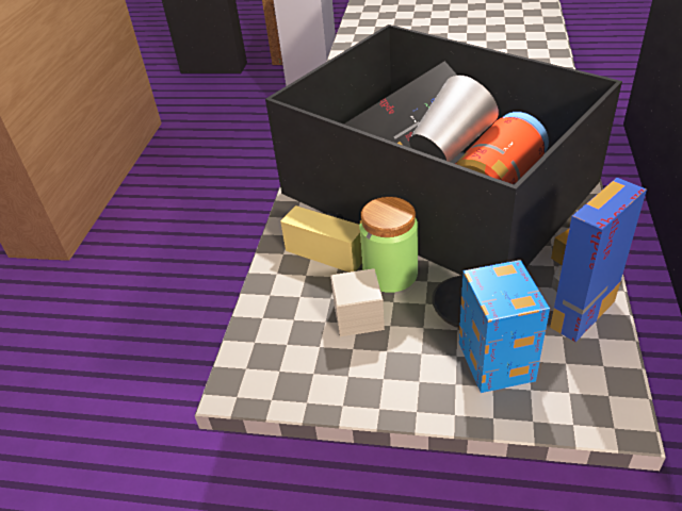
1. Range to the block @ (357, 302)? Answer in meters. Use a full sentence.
The photo places the block @ (357, 302) at a depth of 0.792m.
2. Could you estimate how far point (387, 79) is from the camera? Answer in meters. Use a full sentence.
The estimated depth of point (387, 79) from the camera is 1.166m.
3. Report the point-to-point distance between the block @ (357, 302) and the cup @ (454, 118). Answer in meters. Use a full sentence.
Between the block @ (357, 302) and the cup @ (454, 118), the distance is 0.269m.
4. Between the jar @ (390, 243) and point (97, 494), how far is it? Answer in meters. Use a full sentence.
Taking depth into account, point (97, 494) and the jar @ (390, 243) are 0.946m apart.
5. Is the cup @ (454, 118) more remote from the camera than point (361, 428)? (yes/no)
Yes
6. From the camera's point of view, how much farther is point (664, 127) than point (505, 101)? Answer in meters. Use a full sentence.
Depth-wise, point (664, 127) exceeds point (505, 101) by 0.757m.
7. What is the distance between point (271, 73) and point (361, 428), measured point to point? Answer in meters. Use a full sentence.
Measured in 3D, the distance from point (271, 73) to point (361, 428) is 2.257m.
